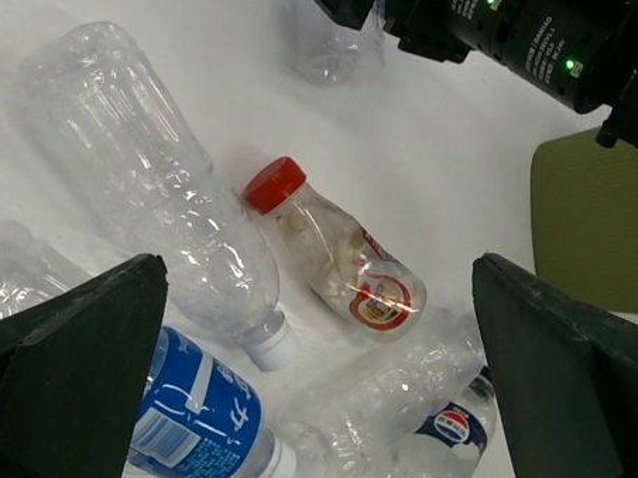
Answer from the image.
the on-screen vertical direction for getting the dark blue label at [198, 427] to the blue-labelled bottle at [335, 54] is up
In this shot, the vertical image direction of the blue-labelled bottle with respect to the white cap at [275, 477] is up.
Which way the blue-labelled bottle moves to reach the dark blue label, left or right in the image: left.
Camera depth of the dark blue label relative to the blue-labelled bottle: closer.
